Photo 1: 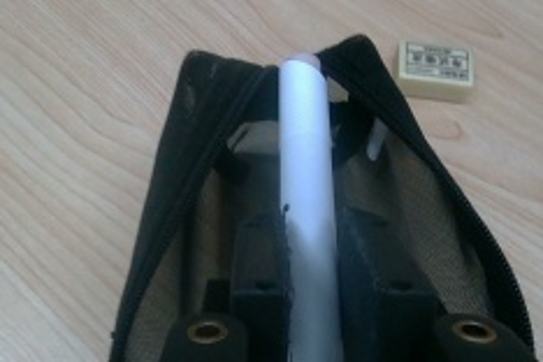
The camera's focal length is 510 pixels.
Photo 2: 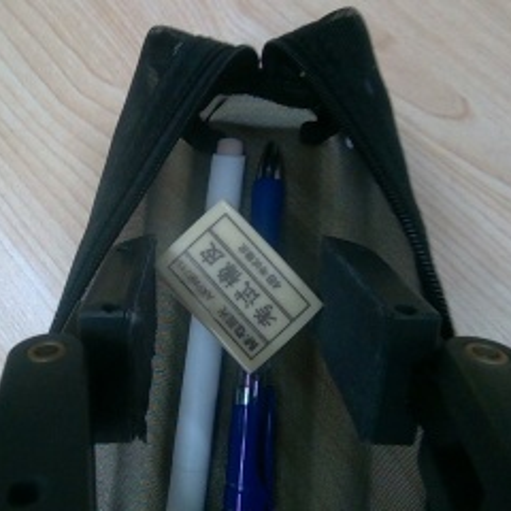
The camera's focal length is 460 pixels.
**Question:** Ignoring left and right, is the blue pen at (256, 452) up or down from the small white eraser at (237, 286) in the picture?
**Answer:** down

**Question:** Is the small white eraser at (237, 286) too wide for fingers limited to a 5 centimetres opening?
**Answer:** no

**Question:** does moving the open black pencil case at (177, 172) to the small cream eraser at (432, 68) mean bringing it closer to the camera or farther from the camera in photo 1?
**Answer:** farther

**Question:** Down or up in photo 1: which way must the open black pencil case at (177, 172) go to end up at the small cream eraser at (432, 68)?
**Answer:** up

